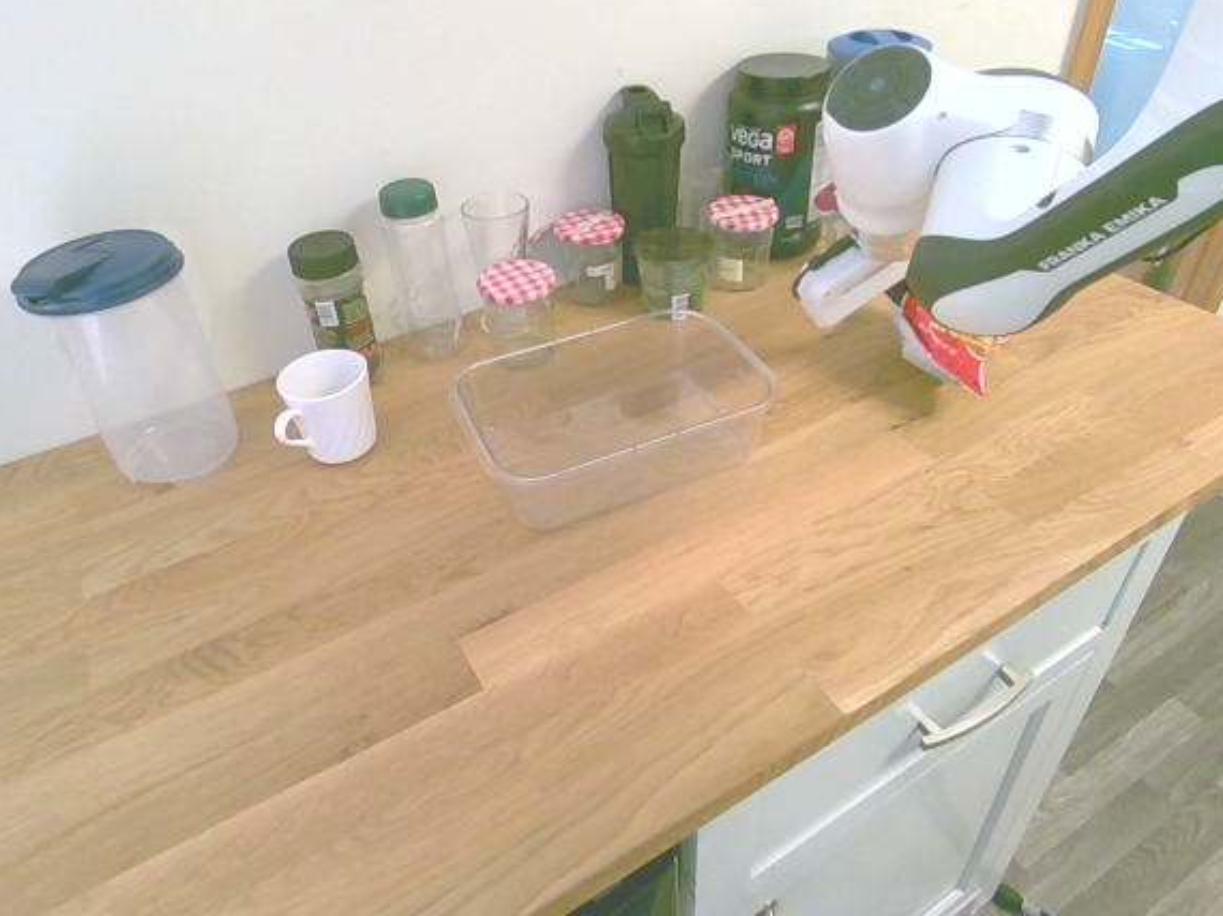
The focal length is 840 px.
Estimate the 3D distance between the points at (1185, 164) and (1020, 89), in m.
0.167
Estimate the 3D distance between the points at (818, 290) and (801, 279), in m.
0.017
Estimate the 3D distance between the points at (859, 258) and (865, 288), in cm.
4.3
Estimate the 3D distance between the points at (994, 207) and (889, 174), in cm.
7.8
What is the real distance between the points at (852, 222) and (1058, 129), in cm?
15.8
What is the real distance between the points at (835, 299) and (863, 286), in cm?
2.9
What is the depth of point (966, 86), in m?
0.539
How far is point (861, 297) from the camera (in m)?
0.748
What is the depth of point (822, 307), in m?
0.732
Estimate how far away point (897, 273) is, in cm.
74.3
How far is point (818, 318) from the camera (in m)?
0.746
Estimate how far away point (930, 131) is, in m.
0.549
